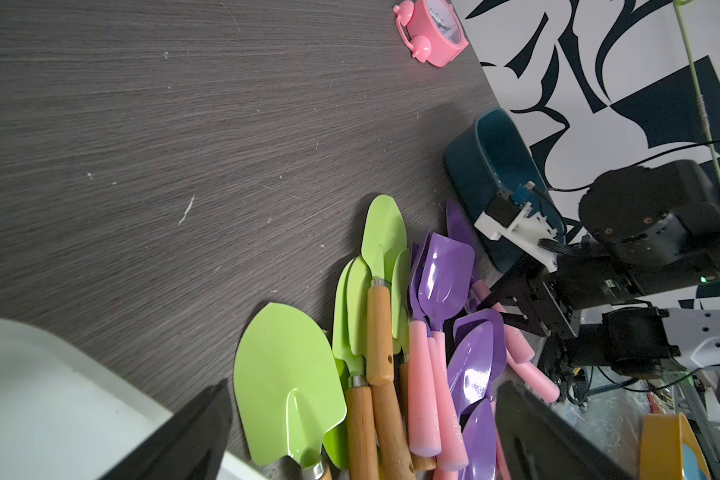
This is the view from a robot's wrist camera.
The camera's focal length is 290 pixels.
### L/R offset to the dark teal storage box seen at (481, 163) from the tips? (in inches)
My estimate is 6.5 in to the right.

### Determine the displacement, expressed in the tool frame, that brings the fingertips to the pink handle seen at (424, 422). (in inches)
Go 2.0 in to the right, 5.3 in down and 3.1 in forward.

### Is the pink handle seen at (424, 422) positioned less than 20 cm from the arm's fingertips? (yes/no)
Yes

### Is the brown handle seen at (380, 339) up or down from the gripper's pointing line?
The gripper should go down.

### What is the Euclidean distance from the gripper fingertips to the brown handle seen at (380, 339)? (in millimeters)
It's 148 mm.

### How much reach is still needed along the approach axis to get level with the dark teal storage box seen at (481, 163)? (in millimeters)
About 324 mm along the axis.

